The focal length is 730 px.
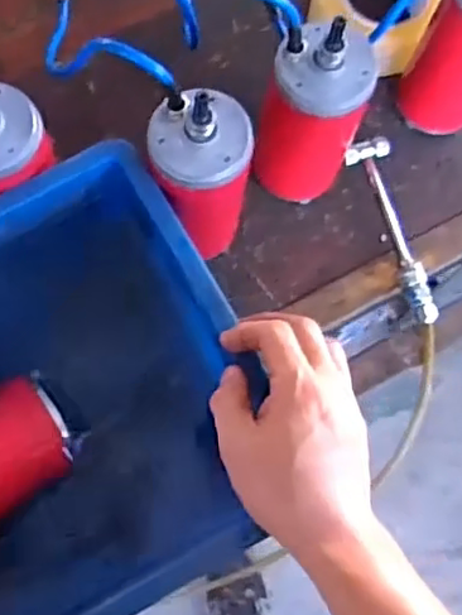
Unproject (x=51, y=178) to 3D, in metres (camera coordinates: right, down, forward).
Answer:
(-0.133, -0.095, 0.528)

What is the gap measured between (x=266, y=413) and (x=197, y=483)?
0.173 metres

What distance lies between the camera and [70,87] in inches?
27.44

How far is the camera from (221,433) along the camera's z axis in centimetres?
45.5

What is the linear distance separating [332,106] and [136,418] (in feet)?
0.932

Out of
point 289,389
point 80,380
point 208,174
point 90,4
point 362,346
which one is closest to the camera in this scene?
point 289,389

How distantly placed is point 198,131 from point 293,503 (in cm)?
25.0

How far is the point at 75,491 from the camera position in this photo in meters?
0.578

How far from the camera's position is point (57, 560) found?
1.862 feet

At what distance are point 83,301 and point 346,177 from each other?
273 millimetres

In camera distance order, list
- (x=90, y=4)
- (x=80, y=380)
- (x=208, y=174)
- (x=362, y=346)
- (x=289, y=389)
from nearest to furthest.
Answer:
(x=289, y=389), (x=208, y=174), (x=80, y=380), (x=362, y=346), (x=90, y=4)

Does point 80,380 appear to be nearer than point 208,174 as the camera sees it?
No

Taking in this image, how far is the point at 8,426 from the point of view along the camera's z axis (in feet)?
1.661

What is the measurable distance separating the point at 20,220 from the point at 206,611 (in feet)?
3.318

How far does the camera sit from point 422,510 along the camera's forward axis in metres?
1.423

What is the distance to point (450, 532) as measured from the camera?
4.614ft

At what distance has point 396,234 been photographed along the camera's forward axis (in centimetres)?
66.2

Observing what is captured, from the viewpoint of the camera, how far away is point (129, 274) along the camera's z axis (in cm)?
58.3

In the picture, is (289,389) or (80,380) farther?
(80,380)

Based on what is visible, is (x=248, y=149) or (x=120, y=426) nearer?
(x=248, y=149)

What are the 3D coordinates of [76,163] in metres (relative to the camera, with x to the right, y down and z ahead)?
(-0.114, -0.106, 0.528)

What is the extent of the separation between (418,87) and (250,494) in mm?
416

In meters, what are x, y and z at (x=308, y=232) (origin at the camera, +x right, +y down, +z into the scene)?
(0.070, -0.070, 0.687)
